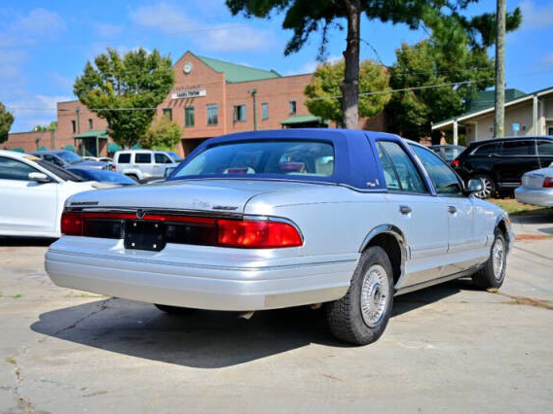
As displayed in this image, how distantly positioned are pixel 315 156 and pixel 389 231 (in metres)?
0.78

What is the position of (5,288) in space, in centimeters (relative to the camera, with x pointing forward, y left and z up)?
(694, 295, -88)

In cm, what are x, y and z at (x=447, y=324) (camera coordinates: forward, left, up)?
(538, -143, -98)

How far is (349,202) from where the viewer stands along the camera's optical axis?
4.29 meters

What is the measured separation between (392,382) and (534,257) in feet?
19.7

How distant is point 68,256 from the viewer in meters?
4.43

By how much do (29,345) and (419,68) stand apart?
4546cm

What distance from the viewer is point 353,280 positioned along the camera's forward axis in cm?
434

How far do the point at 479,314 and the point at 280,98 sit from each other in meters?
47.5

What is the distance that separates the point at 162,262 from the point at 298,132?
174 centimetres

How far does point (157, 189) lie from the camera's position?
4276 millimetres

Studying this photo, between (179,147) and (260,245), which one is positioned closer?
(260,245)

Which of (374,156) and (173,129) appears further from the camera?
(173,129)

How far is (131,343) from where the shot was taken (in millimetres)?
4706

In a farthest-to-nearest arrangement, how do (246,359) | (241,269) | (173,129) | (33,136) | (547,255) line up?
(33,136)
(173,129)
(547,255)
(246,359)
(241,269)

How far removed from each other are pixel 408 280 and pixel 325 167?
3.73 feet

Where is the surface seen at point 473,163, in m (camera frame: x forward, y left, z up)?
(17.35, -5.31, 1.17)

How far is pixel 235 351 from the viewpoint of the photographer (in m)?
4.51

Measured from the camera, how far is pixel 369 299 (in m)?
4.57

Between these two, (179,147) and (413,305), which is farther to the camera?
(179,147)

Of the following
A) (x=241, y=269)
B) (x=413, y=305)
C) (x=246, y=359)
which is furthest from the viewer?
(x=413, y=305)

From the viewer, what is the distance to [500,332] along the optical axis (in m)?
5.09

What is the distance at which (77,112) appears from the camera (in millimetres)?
66191
